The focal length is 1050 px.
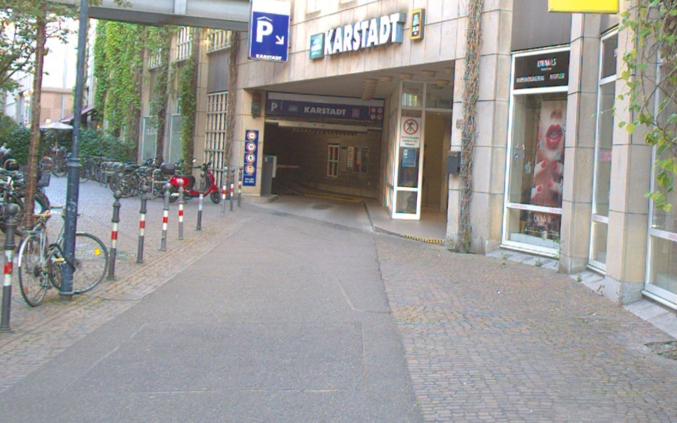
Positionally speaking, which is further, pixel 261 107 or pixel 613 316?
pixel 261 107

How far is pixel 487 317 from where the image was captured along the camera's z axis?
10427mm

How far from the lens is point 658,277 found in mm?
11560

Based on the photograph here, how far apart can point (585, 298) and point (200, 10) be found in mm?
18639

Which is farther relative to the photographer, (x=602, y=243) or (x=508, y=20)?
(x=508, y=20)

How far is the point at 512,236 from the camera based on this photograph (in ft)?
57.6

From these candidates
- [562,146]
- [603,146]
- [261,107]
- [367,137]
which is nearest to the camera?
[603,146]

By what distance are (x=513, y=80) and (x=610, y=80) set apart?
138 inches

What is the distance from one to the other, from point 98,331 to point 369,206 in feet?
65.2

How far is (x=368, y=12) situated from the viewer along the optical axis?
74.5ft

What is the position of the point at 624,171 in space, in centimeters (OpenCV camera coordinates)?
(331, -43, 1188)

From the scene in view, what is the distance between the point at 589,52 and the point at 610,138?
3.91 ft

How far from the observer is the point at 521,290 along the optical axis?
12662 millimetres

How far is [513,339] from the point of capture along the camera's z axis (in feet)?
30.0

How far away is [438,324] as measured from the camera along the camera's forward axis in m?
9.82

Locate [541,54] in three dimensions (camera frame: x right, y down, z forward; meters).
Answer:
(3.26, -2.41, 16.57)

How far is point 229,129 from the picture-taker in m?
32.3

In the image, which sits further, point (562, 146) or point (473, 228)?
point (473, 228)

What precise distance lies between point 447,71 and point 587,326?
11.1 metres

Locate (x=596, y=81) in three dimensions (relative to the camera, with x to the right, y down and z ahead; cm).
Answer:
(364, -175, 1447)

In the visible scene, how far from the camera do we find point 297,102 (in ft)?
105

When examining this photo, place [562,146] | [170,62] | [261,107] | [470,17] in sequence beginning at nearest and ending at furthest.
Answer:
[562,146], [470,17], [261,107], [170,62]

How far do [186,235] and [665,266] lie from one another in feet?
32.9
